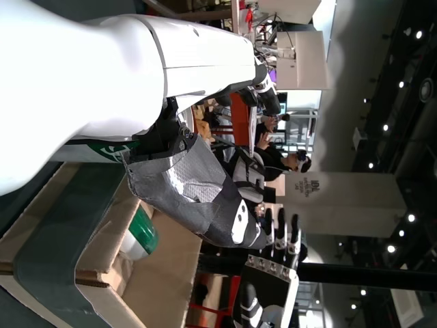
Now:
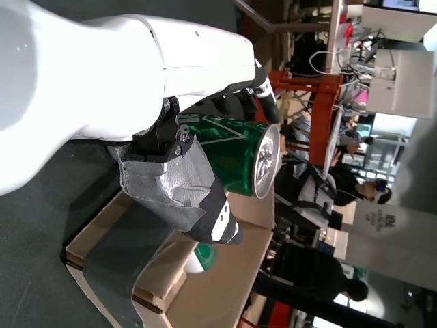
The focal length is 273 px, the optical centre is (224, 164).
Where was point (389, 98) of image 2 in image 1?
[294, 75]
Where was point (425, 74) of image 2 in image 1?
[319, 51]
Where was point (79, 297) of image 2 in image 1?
[14, 308]
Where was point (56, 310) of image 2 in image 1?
out of view
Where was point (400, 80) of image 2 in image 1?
[300, 58]
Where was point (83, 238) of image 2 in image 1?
[7, 242]
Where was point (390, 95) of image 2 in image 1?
[294, 72]
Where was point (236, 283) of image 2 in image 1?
[183, 261]
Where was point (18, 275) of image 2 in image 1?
out of view
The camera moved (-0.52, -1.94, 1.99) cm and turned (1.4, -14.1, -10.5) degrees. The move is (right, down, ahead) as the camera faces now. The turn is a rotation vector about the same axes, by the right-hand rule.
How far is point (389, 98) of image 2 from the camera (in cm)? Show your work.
Match in image 1: (294, 75)
Lens distortion: small
With the camera's turn undone = (294, 75) rotated by (-1.4, 14.1, 10.5) degrees = (388, 95)
Disparity in y = 95 - 98 = -3 px, too small to triangulate
Depth ~ 148.5 cm
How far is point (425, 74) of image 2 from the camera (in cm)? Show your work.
Match in image 1: (319, 51)
Lens distortion: small
With the camera's turn undone = (319, 51) rotated by (-1.4, 14.1, 10.5) degrees = (424, 72)
Disparity in y = 72 - 74 = -2 px, too small to triangulate
Depth ~ 146.6 cm
